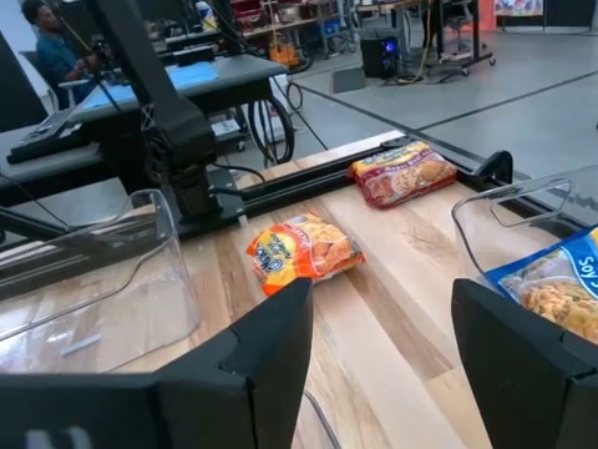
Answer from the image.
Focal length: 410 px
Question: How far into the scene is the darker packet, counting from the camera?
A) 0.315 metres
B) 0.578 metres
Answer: B)

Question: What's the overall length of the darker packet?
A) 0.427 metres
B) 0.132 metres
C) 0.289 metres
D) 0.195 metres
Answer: B)

